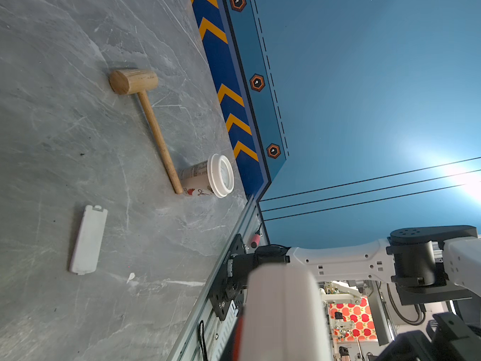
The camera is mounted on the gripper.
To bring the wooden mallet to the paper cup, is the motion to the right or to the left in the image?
right
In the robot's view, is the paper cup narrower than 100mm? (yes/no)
yes
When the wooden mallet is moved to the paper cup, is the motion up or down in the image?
down
